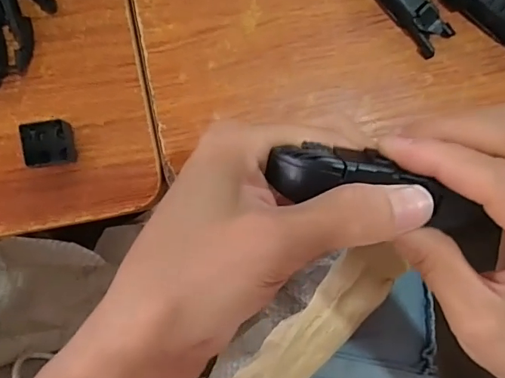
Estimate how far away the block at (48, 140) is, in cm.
22.6
